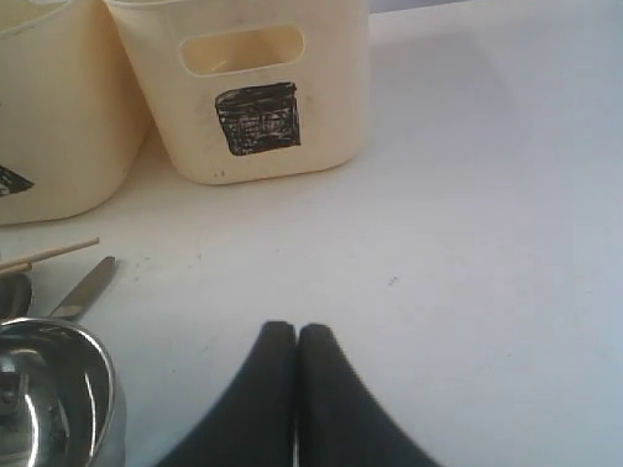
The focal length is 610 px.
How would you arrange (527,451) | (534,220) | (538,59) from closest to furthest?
(527,451), (534,220), (538,59)

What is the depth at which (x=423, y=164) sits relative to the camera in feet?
1.485

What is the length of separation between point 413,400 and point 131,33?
276 mm

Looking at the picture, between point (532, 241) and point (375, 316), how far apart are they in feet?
0.357

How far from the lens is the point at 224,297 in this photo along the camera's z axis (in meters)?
0.379

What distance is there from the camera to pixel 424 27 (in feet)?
2.118

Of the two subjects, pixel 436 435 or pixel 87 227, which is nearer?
pixel 436 435

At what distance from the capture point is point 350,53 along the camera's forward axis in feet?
1.299

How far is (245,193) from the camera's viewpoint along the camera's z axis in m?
0.462

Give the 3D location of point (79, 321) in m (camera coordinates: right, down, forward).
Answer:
(-0.145, 0.055, 0.383)

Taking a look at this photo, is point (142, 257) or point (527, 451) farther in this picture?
point (142, 257)

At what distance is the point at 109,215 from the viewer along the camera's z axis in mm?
468

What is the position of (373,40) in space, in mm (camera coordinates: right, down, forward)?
(67, -207, 645)

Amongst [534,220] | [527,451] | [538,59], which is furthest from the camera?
[538,59]

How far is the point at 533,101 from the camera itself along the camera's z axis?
0.494 metres

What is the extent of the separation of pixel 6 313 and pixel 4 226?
124 millimetres

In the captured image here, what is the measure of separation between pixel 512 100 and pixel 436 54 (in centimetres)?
11.8

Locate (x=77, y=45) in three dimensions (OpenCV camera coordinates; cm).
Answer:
(-15.4, -12.4, 39.2)

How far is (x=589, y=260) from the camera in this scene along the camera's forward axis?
0.355 meters

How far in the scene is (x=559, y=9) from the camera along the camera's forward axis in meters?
0.626

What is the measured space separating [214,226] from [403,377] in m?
0.185

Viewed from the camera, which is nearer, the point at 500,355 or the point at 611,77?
the point at 500,355

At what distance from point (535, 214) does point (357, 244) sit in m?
0.114
